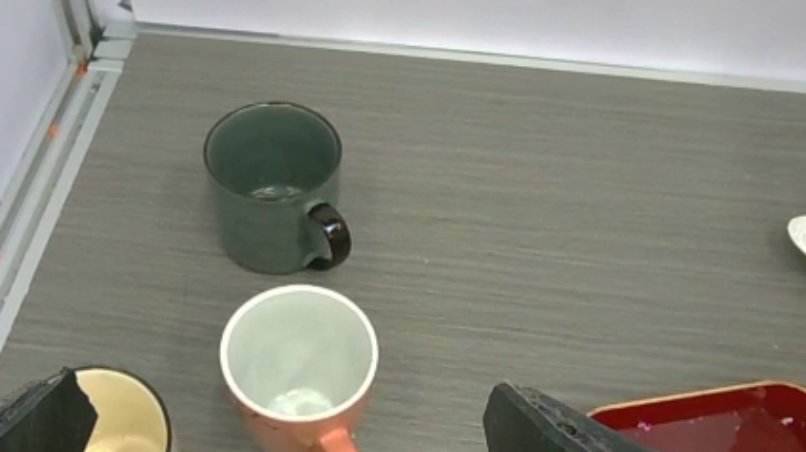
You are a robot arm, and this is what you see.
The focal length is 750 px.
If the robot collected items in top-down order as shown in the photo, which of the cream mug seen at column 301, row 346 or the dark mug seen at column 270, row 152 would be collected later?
the cream mug
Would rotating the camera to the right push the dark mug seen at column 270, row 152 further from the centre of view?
yes
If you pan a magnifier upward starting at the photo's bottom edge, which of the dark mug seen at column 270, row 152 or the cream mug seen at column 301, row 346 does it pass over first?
the cream mug
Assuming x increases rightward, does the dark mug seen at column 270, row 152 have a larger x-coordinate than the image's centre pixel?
no
